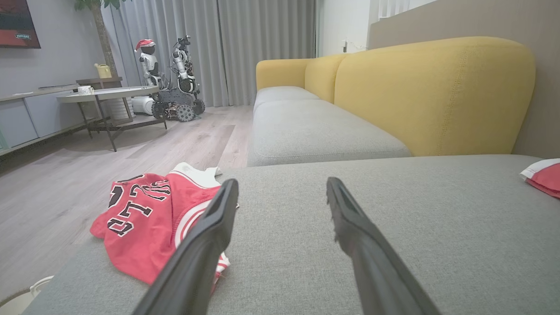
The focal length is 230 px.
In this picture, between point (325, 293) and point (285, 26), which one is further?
point (285, 26)

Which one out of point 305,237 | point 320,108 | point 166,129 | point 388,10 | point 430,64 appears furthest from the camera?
point 166,129

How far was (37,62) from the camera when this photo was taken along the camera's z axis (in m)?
2.068

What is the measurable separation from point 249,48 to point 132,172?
2825mm

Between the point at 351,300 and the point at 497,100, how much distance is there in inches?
30.74

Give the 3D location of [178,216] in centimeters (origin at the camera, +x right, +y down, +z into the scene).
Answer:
(-15.4, 8.9, 33.6)

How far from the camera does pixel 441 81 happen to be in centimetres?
68.5

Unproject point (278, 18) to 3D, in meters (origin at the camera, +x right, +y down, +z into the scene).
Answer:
(-0.027, -2.104, 3.436)

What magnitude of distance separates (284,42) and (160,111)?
2.118 meters

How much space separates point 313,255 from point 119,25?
4.439 m

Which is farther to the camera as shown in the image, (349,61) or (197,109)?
(197,109)

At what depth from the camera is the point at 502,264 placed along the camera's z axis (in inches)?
10.00

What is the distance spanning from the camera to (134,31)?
337.4 cm

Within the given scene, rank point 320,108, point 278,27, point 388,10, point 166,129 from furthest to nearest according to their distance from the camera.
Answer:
point 278,27 → point 166,129 → point 388,10 → point 320,108

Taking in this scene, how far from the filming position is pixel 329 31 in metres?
2.785

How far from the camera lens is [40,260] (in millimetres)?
770

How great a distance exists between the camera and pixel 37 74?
2066 millimetres

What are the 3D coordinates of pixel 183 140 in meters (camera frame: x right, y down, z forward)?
(-0.883, -0.152, 2.051)

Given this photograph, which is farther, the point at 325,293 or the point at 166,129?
the point at 166,129

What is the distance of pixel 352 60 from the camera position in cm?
141.3

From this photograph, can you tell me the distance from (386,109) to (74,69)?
3.334 m

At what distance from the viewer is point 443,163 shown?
0.521 meters

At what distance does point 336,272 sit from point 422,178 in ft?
0.987
